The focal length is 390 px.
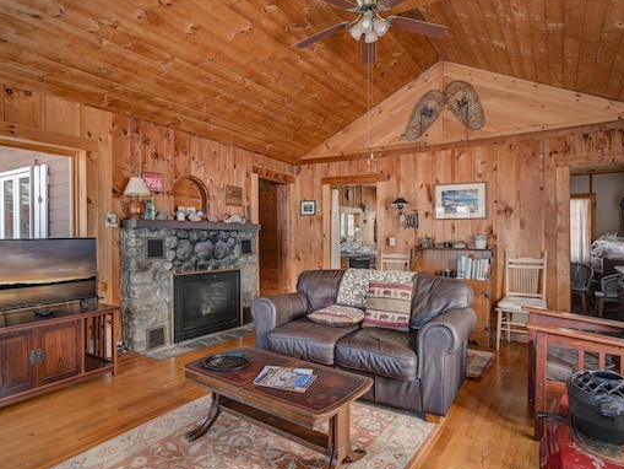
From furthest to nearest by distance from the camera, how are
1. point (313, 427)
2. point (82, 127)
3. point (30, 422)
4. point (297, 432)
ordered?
1. point (82, 127)
2. point (30, 422)
3. point (297, 432)
4. point (313, 427)

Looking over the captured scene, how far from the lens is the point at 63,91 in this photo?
3.49 metres

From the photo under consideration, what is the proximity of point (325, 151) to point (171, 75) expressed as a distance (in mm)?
3173

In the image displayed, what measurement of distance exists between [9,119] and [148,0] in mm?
1597

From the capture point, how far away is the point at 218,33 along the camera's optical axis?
3.47 metres

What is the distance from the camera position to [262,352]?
103 inches

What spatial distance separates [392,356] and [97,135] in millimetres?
3535

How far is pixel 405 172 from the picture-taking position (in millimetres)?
5859

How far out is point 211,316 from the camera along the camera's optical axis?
4.90 meters

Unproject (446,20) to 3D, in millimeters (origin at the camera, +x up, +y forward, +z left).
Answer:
(2271, 4242, -1426)

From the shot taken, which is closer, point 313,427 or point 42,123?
point 313,427

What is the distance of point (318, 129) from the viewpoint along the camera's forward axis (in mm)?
6010

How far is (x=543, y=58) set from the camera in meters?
4.25

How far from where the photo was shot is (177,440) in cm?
234

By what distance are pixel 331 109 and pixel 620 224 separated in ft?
21.7

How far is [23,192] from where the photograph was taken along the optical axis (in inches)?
150

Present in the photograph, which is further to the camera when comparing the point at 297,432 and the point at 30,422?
the point at 30,422

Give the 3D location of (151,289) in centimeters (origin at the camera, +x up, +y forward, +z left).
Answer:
(-61, 424, 181)

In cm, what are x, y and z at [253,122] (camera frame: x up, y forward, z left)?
(149, 514, 79)

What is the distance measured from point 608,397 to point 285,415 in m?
1.28

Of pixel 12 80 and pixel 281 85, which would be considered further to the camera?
pixel 281 85

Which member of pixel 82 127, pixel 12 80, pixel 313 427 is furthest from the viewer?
pixel 82 127

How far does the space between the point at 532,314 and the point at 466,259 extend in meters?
2.00
